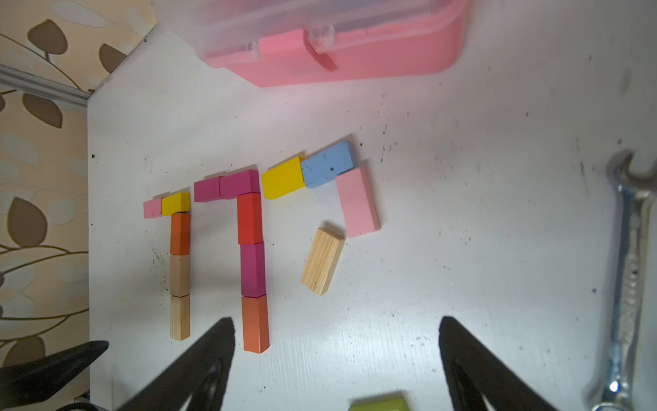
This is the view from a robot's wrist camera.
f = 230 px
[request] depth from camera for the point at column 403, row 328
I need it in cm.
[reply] It's 21.0 cm away.
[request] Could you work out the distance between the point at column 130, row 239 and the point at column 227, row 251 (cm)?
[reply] Looks like 29.3 cm.
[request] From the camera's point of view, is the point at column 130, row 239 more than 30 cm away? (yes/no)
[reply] Yes.
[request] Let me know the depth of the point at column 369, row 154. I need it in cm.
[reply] That's 23.5 cm.
